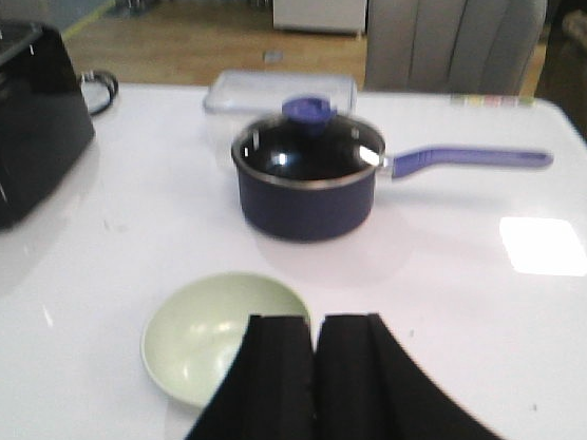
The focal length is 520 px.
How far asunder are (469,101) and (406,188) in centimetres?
30.7

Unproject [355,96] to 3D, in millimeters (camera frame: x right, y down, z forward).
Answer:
(87, -174, 729)

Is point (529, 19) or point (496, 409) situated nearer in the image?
point (496, 409)

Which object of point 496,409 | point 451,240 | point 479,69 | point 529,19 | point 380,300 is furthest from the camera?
point 479,69

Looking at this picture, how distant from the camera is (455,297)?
20.59 inches

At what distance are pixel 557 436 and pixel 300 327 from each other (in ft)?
1.283

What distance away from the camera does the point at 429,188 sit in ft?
2.202

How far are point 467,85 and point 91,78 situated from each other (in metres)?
1.093

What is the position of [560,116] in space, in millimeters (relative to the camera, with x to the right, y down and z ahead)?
(431, -167, 837)

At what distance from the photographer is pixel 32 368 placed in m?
0.455

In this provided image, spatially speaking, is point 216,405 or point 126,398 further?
point 126,398

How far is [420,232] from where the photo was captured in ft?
1.974

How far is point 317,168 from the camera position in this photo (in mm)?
541

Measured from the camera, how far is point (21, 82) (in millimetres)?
578

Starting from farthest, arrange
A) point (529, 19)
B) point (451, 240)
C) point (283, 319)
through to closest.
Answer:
point (529, 19) > point (451, 240) > point (283, 319)

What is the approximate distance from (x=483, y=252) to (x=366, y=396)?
1.716 feet

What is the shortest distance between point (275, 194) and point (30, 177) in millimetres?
287

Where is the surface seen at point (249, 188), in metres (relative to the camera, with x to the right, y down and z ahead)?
(-0.048, -0.035, 0.569)

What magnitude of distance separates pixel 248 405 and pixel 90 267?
1.688ft

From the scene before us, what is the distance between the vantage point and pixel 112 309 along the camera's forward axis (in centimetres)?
51.0

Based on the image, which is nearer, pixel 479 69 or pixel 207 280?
pixel 207 280

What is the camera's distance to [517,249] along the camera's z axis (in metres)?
0.579

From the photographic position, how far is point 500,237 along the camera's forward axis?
0.593m
